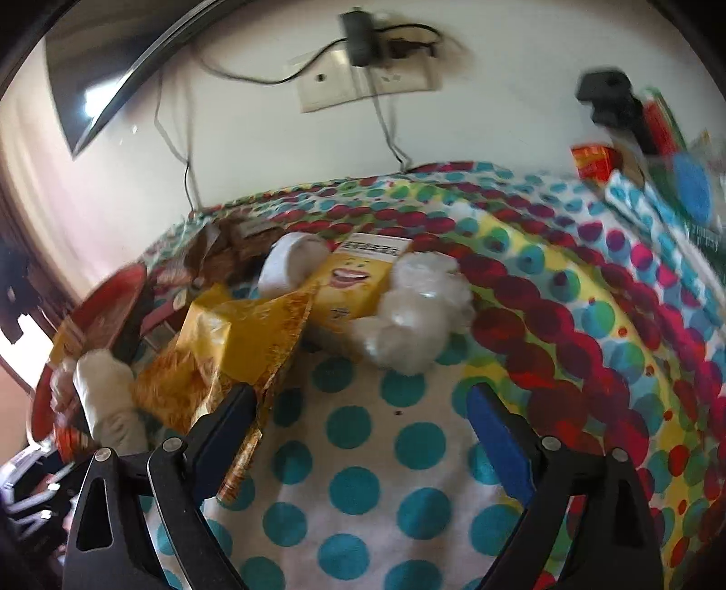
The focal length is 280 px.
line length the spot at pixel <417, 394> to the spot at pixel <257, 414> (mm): 79
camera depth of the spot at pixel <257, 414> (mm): 106
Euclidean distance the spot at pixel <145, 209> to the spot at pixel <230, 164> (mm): 317
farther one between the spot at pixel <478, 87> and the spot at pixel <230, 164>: spot at pixel <230, 164>
